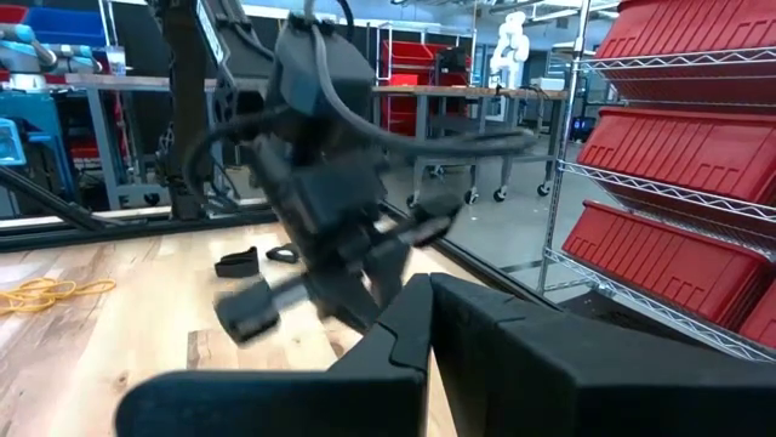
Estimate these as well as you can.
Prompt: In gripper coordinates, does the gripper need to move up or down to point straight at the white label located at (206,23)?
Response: Up

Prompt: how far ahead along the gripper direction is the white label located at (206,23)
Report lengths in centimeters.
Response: 31.3 cm

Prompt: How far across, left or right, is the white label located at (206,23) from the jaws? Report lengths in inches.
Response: Left by 7.2 in

